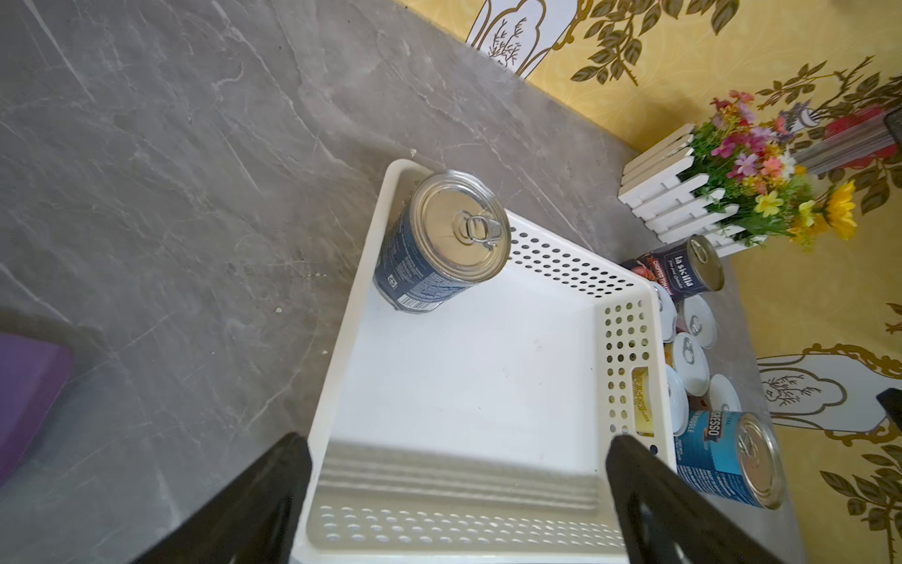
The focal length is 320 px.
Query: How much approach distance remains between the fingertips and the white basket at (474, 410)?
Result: Approximately 16.3 centimetres.
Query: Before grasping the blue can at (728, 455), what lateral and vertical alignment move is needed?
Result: Right by 28.2 centimetres / down by 21.3 centimetres.
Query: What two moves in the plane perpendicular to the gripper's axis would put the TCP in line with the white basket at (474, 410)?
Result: Right by 2.2 centimetres / down by 17.0 centimetres.
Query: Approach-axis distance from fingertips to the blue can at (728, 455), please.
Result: Approximately 14.6 centimetres.
